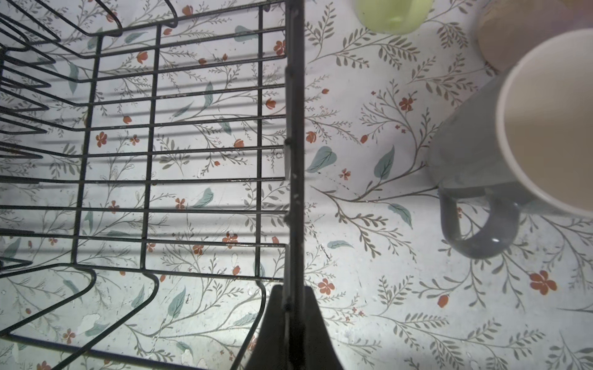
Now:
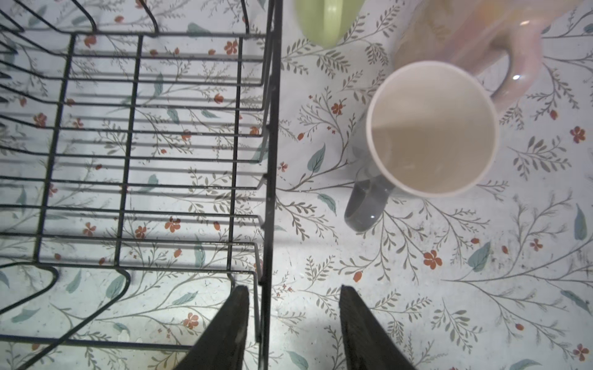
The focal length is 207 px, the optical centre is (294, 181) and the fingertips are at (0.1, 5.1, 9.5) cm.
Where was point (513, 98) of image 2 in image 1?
out of view
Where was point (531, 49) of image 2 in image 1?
out of view
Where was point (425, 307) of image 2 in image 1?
[536, 342]
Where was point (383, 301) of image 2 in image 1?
[478, 331]
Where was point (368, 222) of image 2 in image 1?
[491, 247]
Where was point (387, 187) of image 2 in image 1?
[519, 201]
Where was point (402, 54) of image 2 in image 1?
[486, 32]
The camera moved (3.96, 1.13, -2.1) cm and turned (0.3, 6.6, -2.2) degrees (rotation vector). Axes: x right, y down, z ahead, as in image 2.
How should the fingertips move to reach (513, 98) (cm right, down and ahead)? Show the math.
In image 1: out of view, so can't triangulate
Depth by eye: about 14.7 cm
Right of the camera: about 15.6 cm
Down from the camera: about -5.5 cm
Offset = (right, down, depth) - fingertips = (15.6, -5.5, 14.7) - (0.1, 5.1, 9.5) = (15.5, -10.6, 5.2) cm
Between the fingers? no
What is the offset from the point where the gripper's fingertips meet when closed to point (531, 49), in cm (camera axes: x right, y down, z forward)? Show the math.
In image 1: out of view, so can't triangulate
Depth by eye: about 13.6 cm
Right of the camera: about 15.6 cm
Down from the camera: about -8.1 cm
Offset = (right, down, depth) - fingertips = (15.6, -8.1, 13.6) - (0.1, 5.1, 9.5) = (15.5, -13.2, 4.1) cm
Between the fingers? no
